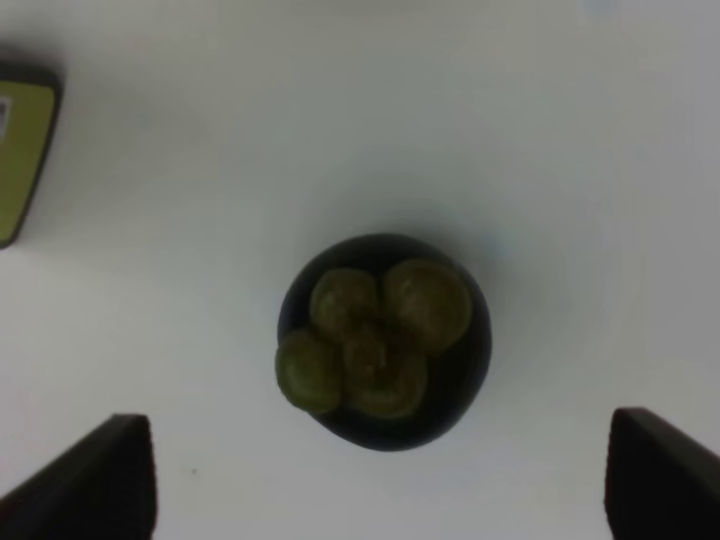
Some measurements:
Operator: Which one is closer up, point (458, 360) or point (144, 213)?
Robot: Point (458, 360).
Operator: What is the depth value of point (312, 442), in m?
Robot: 0.246 metres.
Operator: What distance is there between point (506, 204) and point (642, 221), in m?
Robot: 0.045 metres.
